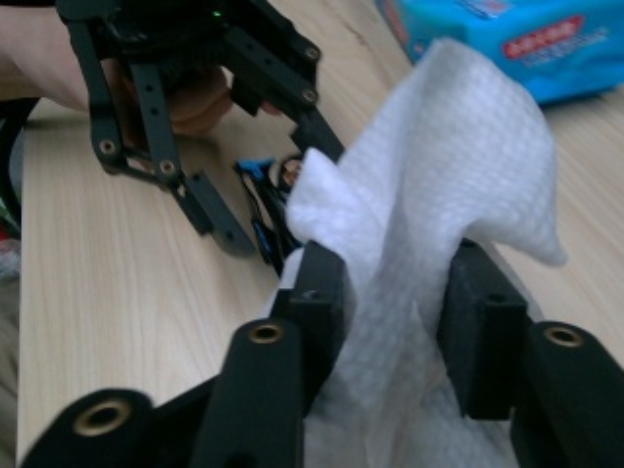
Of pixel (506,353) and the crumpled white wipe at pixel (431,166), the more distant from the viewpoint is the crumpled white wipe at pixel (431,166).
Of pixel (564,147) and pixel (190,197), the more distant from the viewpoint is pixel (564,147).
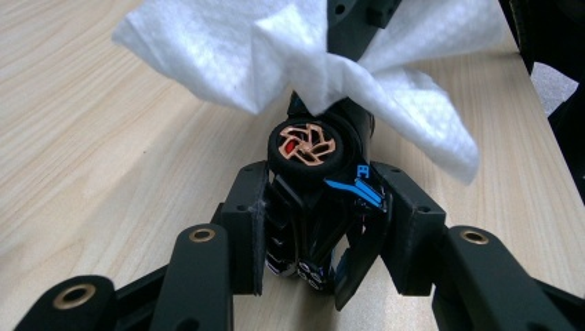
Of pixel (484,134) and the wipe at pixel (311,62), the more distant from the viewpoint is pixel (484,134).
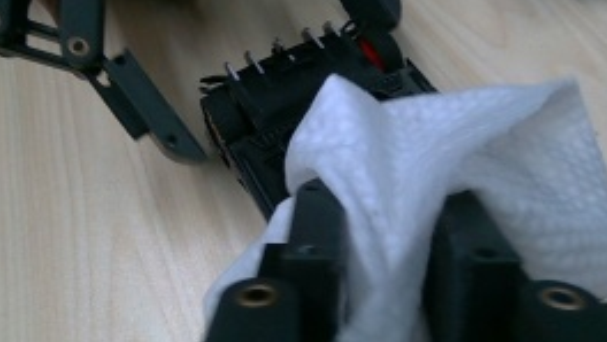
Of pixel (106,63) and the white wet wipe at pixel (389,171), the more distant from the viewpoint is pixel (106,63).
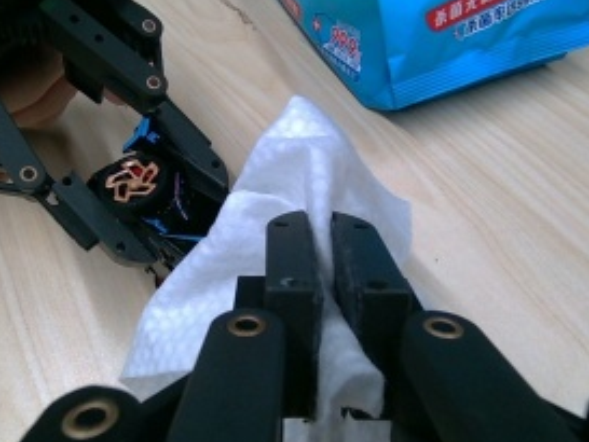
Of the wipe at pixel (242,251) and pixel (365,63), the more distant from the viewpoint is pixel (365,63).
